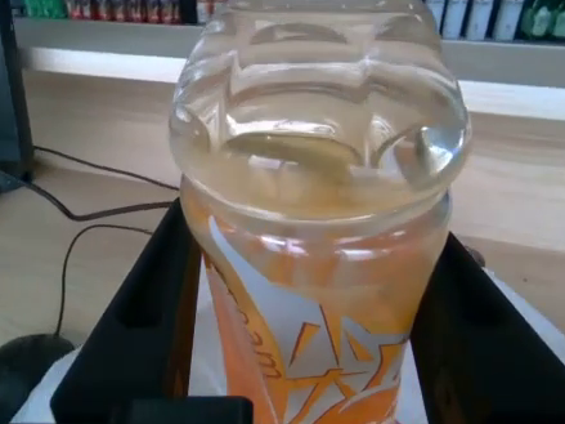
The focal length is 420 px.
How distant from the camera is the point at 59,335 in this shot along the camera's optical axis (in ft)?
1.05

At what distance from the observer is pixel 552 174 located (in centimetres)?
38.4

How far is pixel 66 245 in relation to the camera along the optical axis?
40.7cm

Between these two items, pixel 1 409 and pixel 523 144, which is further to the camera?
pixel 523 144

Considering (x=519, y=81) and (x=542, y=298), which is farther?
(x=542, y=298)

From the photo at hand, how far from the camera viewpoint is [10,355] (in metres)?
0.27

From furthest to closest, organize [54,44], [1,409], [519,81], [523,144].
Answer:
[523,144] > [54,44] > [519,81] > [1,409]

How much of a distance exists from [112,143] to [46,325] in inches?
9.03

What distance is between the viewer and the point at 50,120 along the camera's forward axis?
48.3 cm

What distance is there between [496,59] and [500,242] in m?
0.19

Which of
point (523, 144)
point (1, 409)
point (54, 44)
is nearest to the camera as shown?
point (1, 409)

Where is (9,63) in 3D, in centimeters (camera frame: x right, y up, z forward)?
(-20.3, 11.0, 30.6)

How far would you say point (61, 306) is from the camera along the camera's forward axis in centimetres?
34.1

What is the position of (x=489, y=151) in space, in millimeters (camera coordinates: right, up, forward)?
(186, 54, 389)

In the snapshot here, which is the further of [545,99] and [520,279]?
[520,279]

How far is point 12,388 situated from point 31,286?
136 millimetres

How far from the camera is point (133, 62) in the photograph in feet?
1.01

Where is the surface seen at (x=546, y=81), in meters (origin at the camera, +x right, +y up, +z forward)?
(0.162, 0.080, 0.267)

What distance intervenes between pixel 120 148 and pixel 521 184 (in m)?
0.42

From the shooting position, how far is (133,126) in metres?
0.46

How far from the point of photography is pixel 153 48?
0.33 meters

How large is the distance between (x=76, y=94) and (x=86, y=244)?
0.17 m

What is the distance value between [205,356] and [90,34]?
0.955ft
